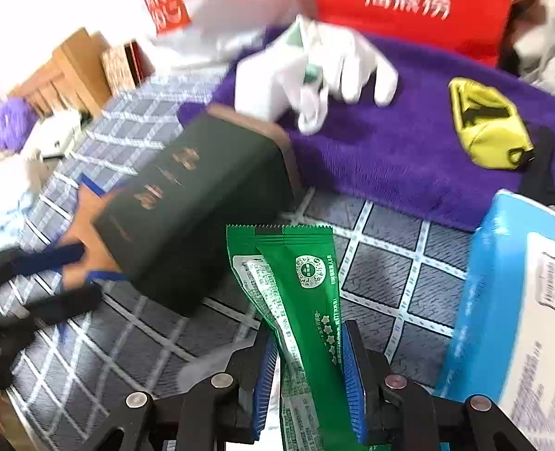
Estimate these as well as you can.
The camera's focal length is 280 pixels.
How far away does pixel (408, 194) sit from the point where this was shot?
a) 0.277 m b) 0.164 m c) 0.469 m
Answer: b
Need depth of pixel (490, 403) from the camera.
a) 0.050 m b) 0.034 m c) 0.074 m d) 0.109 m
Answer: a
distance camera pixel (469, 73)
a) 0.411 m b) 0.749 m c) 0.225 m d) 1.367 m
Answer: c
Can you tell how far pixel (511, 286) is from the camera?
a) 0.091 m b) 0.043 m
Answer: a
